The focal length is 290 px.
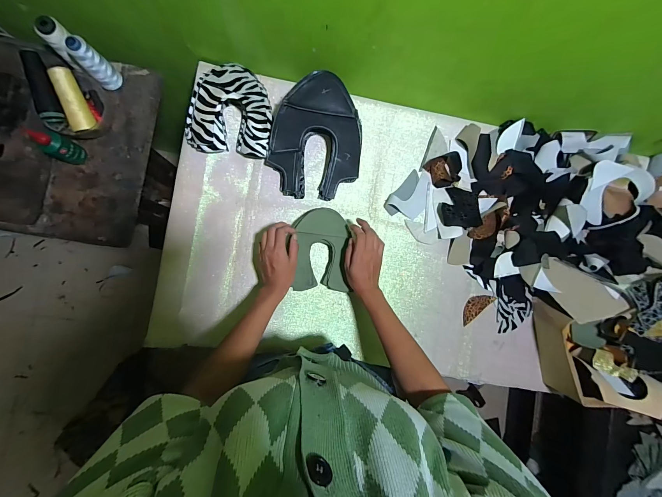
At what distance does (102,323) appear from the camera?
1365 millimetres

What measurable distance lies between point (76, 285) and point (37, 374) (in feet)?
1.369

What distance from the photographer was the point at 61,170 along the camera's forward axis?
1.990ft

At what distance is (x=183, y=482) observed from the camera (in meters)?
0.207

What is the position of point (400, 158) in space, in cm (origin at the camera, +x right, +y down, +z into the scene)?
(16.2, -20.9, 68.1)

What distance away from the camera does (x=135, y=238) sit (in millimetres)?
1310

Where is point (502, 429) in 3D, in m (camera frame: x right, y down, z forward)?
(0.850, 0.899, 1.451)

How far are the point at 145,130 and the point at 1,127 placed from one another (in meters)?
0.257

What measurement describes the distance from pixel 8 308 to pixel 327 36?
5.740ft

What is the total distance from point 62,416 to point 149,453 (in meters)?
1.655

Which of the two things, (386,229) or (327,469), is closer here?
(327,469)

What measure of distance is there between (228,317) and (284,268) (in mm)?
202

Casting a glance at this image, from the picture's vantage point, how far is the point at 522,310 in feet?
2.288

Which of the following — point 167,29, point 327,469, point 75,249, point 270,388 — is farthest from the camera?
point 75,249

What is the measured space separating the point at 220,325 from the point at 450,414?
1.587ft

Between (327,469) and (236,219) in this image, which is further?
(236,219)

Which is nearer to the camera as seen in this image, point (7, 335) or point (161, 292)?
point (161, 292)

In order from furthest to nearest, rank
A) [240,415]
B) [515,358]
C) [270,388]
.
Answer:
[515,358], [270,388], [240,415]

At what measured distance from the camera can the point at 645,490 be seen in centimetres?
84.6

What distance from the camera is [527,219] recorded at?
2.263 feet

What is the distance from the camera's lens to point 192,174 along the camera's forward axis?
629mm

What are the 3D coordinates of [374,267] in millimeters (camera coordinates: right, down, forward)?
(86, 36, 575)

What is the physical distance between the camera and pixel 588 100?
58.4 centimetres
